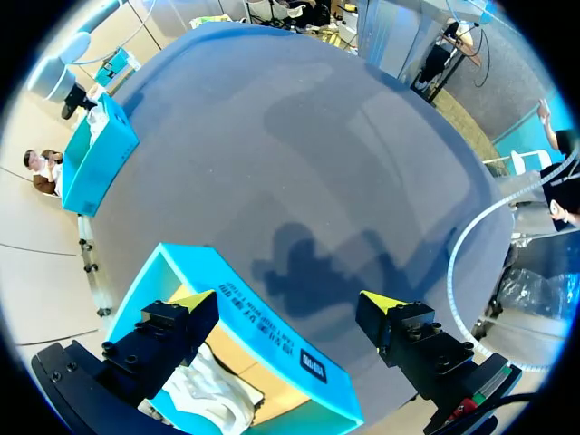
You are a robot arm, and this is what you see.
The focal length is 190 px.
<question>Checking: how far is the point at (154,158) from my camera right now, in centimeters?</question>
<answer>38.1 centimeters</answer>
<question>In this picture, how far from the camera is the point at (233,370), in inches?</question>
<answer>11.3 inches</answer>
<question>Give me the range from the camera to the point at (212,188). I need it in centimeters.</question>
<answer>35.1 centimeters</answer>
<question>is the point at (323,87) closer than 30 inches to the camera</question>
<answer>yes</answer>
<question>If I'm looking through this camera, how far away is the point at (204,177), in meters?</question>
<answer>0.357 meters</answer>
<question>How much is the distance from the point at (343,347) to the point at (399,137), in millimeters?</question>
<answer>443 millimeters</answer>
